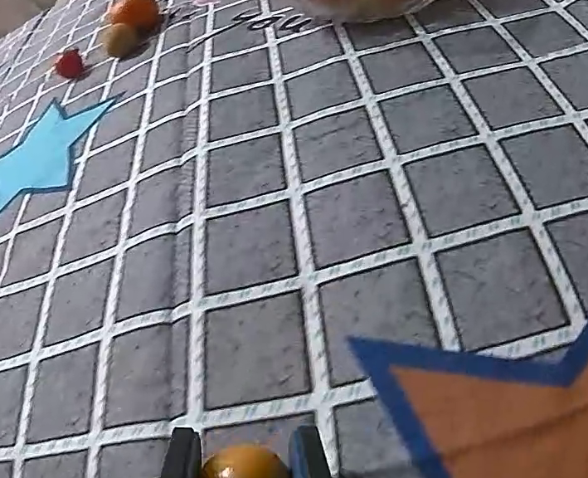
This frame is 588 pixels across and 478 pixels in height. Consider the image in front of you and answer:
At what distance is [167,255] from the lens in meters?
0.195

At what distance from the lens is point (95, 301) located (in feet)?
0.635

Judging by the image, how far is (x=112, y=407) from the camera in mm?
158

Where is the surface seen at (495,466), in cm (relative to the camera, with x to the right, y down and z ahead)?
(5.2, 5.5, 11.2)

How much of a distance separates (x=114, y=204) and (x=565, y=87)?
210 millimetres

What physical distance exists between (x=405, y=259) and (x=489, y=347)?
1.61 inches

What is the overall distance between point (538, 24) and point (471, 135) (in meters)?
0.097

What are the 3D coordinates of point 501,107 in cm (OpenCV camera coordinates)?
(8.5, -5.6, 19.2)

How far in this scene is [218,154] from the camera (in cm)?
22.5

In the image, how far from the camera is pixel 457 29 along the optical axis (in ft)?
0.778

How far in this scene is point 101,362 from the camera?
17.2cm

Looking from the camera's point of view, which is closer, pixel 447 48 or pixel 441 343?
pixel 441 343

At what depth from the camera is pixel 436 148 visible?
0.188 metres

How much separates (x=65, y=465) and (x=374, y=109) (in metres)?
0.185

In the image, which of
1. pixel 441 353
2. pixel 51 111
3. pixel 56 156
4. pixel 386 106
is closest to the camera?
pixel 441 353

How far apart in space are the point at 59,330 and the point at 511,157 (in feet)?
0.619

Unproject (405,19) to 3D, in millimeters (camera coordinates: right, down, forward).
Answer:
(62, -121, 258)

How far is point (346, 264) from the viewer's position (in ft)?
0.547

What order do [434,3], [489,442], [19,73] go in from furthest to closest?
1. [19,73]
2. [434,3]
3. [489,442]

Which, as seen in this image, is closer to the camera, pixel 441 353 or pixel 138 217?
pixel 441 353

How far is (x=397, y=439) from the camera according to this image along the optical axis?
12.5cm

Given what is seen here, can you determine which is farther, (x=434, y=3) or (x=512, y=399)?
(x=434, y=3)
